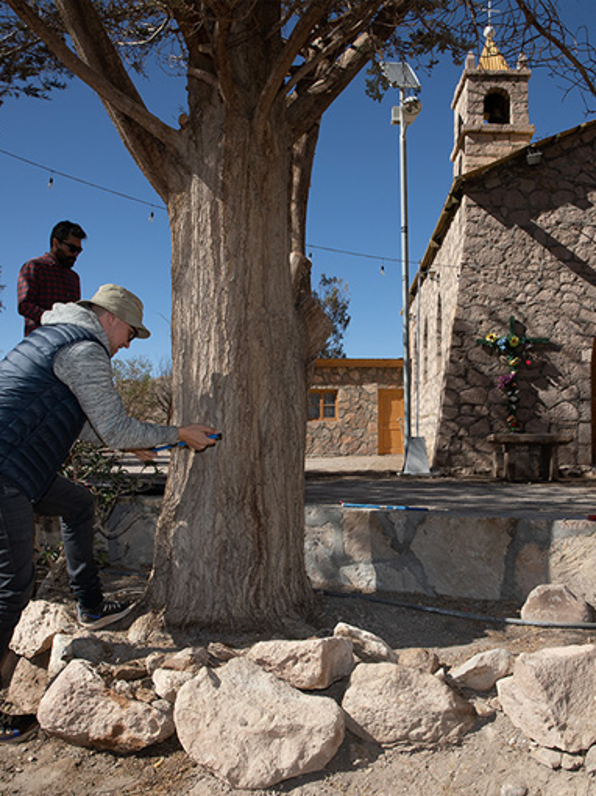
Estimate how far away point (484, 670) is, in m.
2.793
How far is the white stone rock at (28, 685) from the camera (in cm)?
284.9
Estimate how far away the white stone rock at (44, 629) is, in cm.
302.9
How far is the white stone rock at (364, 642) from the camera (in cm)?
296.1
